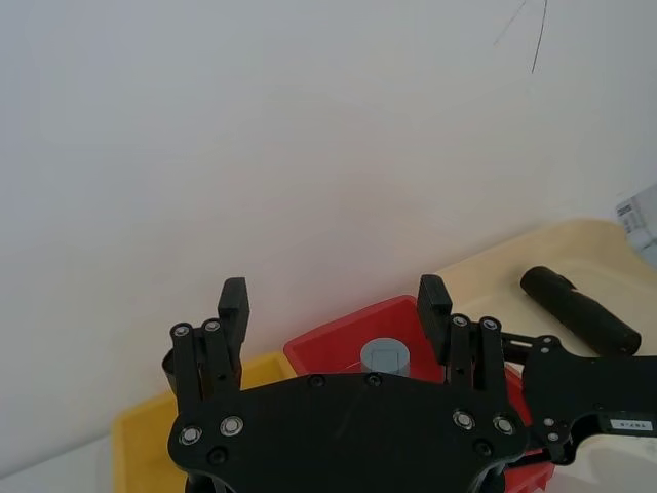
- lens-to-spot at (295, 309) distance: 523 mm
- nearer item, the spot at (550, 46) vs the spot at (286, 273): the spot at (286, 273)
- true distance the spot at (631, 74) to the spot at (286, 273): 681 mm
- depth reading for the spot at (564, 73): 606 mm
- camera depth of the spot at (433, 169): 554 mm
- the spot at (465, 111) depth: 544 mm
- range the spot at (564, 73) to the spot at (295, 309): 535 mm
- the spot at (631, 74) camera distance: 681 mm
